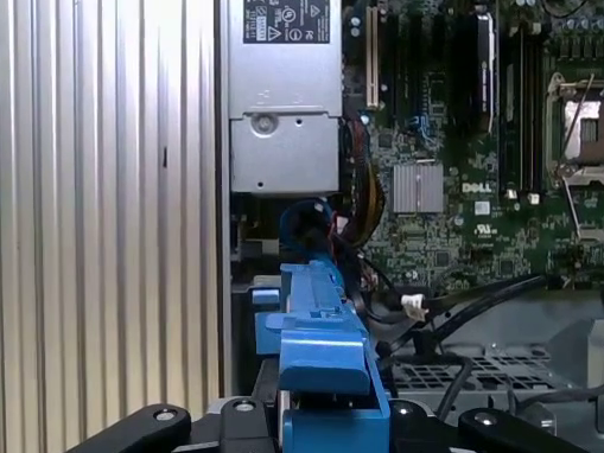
What's the length of the vector from point (229, 132) to point (350, 56)? Answer in inches. Round it.
Approximately 7 inches

Could you estimate how far point (27, 8) is from the camera? Answer in inches. Round it.
Approximately 17 inches

What's the depth of point (350, 56) in this frame? Answer in inches. Round it.
Approximately 16 inches

Estimate, in the real 3D scene, the distance from point (146, 64) to point (304, 231). Answer in inches. Round it.
Approximately 9 inches

What's the range from the camera to point (229, 132)? Answer in inches. Round it.
Approximately 11 inches

Find the distance between point (376, 192) and the camera. Answer in inches. Round it.
Approximately 14 inches

Given point (146, 64) and point (304, 231), return the one closer to the camera.
Point (304, 231)

I need the actual distance from point (112, 374) to point (376, 192), not the on-screen one. Answer in inches. Round it.
Approximately 12 inches

